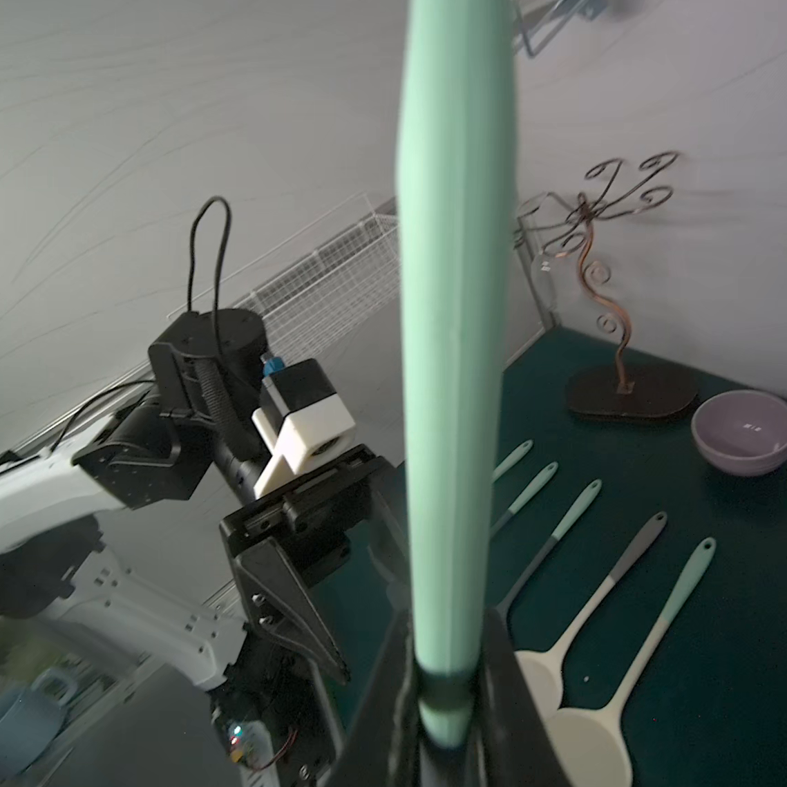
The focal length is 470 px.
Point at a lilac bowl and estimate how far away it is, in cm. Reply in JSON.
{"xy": [744, 423], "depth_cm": 64.3}
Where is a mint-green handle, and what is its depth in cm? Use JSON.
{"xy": [592, 490], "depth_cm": 70.8}
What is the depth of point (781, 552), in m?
0.548
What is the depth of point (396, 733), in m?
0.058
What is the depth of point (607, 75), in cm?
60.5
